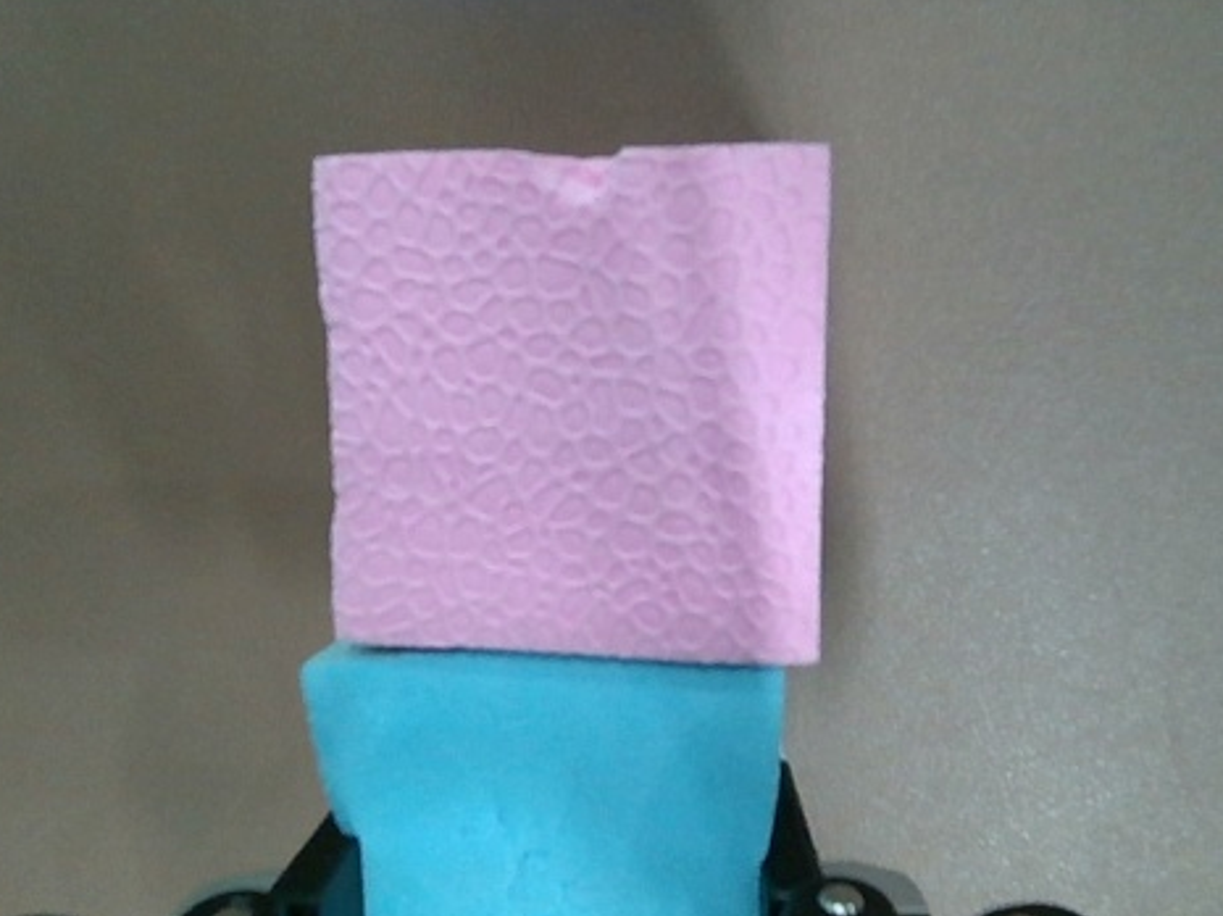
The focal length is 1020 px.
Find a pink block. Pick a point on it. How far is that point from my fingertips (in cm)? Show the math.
Where the fingertips would meet: pixel (573, 804), depth ~ 16.4 cm
Pink block: pixel (577, 343), depth ~ 11.6 cm
Forward = object depth - fingertip depth = 11.6 - 16.4 = -4.8 cm
Right of the fingertips ~ 0.4 cm
Down from the fingertips ~ -7.0 cm
Distance = sqrt(forward**2 + right**2 + down**2) = sqrt((-4.8)**2 + 0.4**2 + (-7.0)**2) = 8.5 cm
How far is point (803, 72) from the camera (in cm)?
16.7
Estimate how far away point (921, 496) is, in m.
0.173
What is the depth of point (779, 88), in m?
0.168
